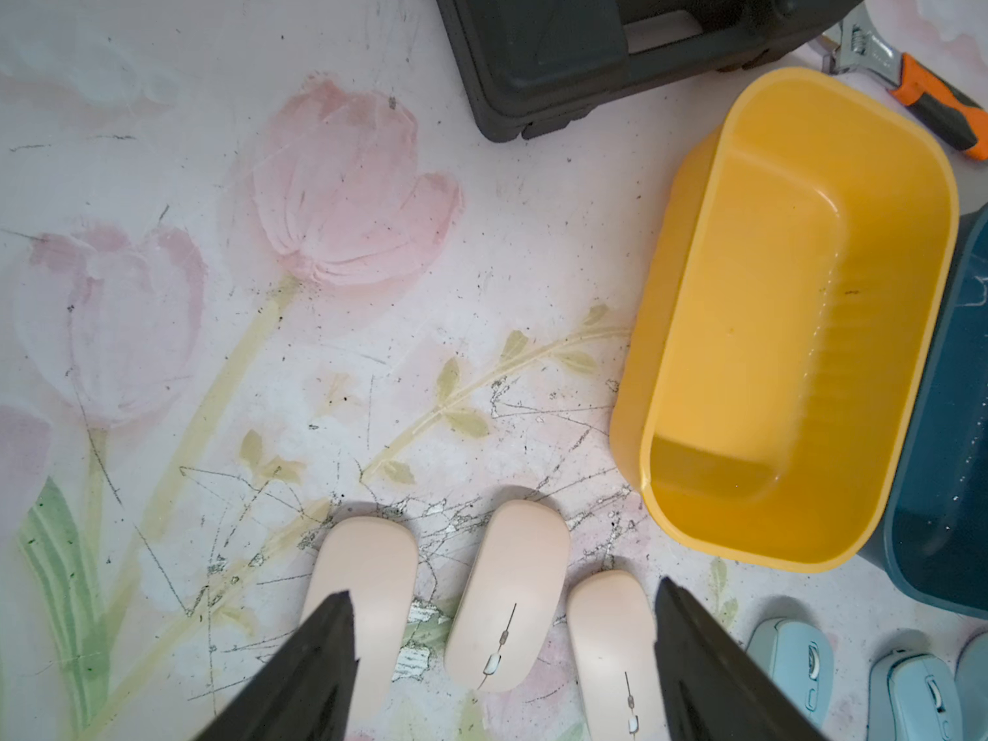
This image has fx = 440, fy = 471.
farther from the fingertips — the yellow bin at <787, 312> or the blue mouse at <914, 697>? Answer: blue mouse
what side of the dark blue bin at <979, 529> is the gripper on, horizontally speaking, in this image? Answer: left
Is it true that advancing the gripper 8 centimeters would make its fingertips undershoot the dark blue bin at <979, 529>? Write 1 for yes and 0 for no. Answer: 1
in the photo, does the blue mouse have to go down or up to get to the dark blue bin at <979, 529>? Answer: up
